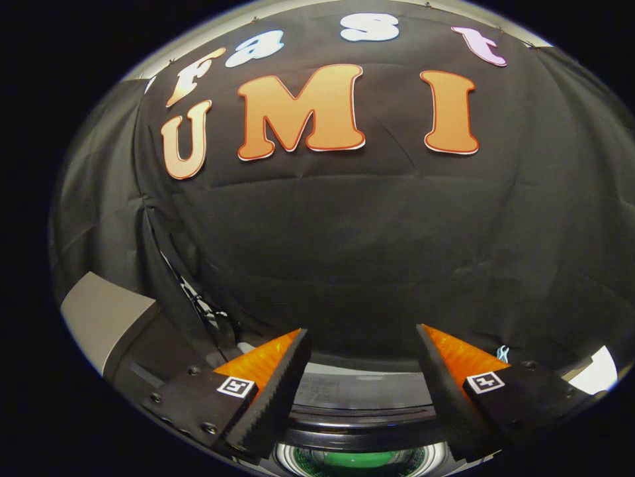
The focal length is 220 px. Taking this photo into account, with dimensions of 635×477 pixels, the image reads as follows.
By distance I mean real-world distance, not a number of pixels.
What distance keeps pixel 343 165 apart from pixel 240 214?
398 millimetres

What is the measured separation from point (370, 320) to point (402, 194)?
564mm

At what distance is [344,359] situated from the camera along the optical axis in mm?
971

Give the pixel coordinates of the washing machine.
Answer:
(362,411)

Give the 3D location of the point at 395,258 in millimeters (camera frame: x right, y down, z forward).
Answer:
(238, 71, 635)

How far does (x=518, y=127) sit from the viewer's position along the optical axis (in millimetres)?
358

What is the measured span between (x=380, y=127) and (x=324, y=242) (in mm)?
422

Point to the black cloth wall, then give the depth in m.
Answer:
(356,252), 0.660 m

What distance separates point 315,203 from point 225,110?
50.4cm

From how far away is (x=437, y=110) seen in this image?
424 millimetres

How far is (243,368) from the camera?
0.092 metres

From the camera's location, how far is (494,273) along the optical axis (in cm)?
56.4

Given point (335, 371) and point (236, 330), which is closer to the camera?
point (335, 371)

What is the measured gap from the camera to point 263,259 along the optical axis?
0.787 meters

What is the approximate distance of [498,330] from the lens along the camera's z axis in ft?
2.127

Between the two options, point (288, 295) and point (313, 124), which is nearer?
point (313, 124)

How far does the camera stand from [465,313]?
0.664m

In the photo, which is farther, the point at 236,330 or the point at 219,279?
the point at 236,330

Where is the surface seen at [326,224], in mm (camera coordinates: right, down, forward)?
(26, -46, 647)
